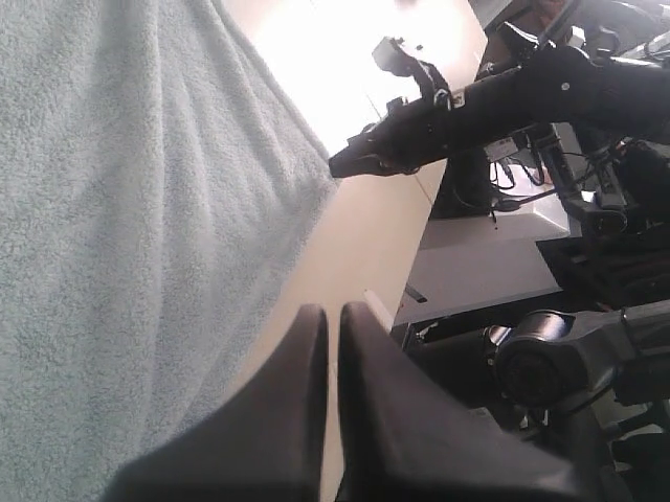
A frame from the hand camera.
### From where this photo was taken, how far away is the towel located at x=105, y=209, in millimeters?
337 mm

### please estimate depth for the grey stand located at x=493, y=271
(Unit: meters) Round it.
1.24 m

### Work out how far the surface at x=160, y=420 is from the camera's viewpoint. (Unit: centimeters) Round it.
32 cm

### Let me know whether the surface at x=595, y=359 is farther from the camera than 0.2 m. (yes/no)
yes

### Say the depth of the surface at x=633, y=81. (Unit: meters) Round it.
0.37 m

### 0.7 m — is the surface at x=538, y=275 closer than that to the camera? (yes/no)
no

